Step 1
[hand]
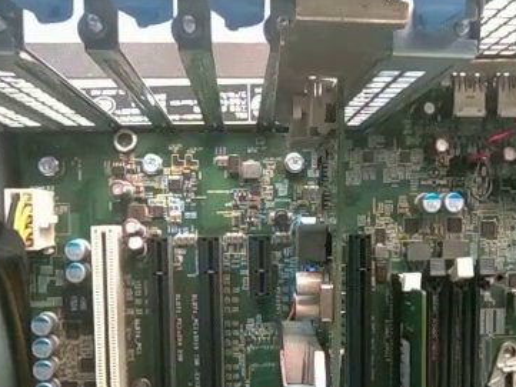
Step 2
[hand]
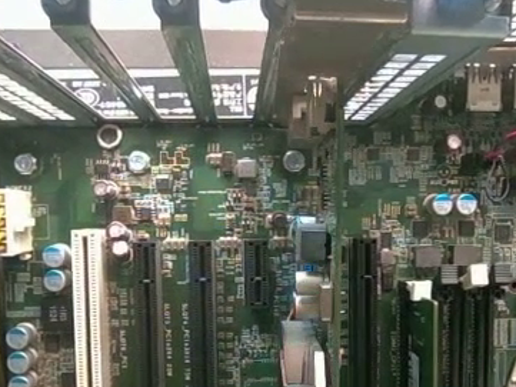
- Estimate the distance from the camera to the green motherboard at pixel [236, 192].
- 21.7 centimeters
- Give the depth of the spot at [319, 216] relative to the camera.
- 21.7 centimeters
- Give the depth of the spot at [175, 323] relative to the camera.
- 21.3 centimeters
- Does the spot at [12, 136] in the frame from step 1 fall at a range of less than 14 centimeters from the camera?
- no
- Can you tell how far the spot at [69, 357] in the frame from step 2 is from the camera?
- 21.1 centimeters
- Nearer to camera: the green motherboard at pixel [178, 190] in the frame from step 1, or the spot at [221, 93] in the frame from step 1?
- the spot at [221, 93] in the frame from step 1
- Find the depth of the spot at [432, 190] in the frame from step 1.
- 23.8 centimeters
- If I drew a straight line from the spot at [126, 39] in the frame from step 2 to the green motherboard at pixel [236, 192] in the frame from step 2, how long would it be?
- 7.0 centimeters
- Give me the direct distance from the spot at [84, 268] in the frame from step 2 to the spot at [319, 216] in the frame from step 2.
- 8.9 centimeters
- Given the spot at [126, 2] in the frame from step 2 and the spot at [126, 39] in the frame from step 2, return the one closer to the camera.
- the spot at [126, 2] in the frame from step 2
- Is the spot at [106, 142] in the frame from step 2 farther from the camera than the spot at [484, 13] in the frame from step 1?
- yes
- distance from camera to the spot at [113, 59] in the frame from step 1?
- 13.7 centimeters
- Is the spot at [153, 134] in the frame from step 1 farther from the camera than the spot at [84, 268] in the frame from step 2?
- yes
